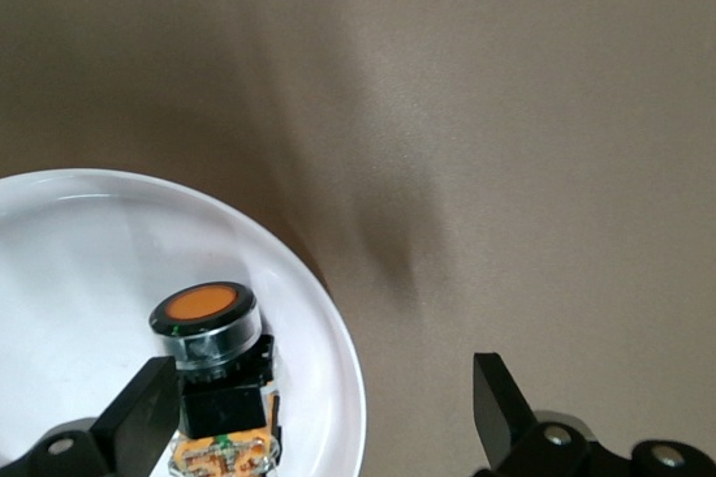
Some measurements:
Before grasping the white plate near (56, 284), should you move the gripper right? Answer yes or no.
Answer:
No.
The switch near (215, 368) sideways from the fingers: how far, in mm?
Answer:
35 mm left.
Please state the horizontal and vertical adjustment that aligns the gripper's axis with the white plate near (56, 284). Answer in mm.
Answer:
96 mm left, then 21 mm up.
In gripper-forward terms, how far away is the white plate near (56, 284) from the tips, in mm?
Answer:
17 mm.
